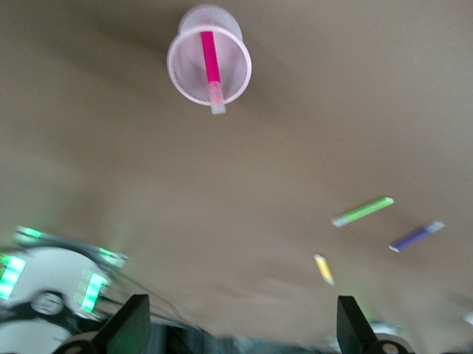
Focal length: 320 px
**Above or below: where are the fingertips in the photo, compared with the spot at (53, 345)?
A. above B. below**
A.

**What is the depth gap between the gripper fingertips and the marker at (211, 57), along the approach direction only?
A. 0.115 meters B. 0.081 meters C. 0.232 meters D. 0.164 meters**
C.

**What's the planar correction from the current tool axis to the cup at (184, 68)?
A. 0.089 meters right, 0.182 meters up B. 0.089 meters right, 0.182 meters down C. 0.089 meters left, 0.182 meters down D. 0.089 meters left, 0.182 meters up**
D.

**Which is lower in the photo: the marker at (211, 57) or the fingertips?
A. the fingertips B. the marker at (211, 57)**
A.

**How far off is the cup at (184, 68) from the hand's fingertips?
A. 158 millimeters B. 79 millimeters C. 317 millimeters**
C.

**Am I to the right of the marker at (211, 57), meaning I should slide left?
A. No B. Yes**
B.

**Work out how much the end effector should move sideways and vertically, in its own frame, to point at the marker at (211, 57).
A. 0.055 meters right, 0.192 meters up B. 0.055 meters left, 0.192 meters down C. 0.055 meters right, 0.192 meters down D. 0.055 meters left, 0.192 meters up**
D.

